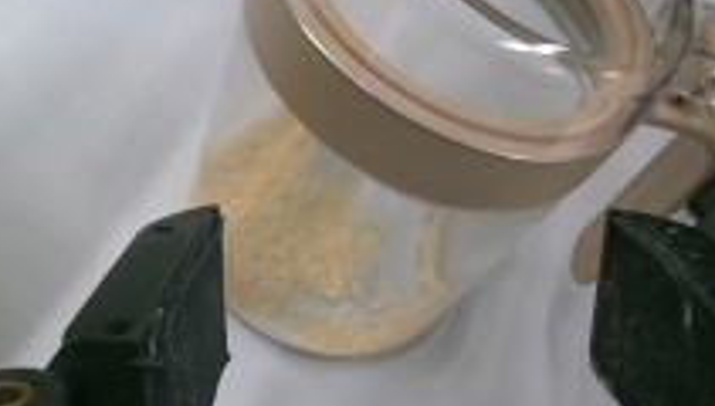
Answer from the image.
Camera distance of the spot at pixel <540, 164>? about 0.128 m
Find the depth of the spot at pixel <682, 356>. about 0.083 m
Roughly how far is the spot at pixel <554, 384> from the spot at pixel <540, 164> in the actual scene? about 0.105 m
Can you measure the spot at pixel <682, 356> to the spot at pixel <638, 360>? about 0.010 m
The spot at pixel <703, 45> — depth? about 0.145 m
